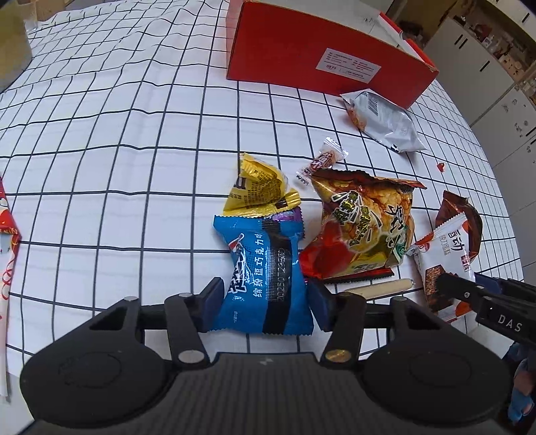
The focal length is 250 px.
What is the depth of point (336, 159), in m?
0.238
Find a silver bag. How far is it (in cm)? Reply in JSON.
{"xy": [385, 120], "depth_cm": 27.4}
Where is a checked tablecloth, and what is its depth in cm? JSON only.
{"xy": [117, 167], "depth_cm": 18.7}
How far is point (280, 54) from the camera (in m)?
0.232
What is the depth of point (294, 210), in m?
0.199
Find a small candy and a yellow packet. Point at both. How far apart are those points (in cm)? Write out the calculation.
Small candy: pixel (323, 161), depth ≈ 22.6 cm
Yellow packet: pixel (258, 187), depth ≈ 17.8 cm
Gap in the image plane ≈ 6.8 cm
Depth gap = 22.6 - 17.8 = 4.8 cm
Distance = √(gap in the image plane² + depth gap²) = √(6.8² + 4.8²) = 8.3 cm
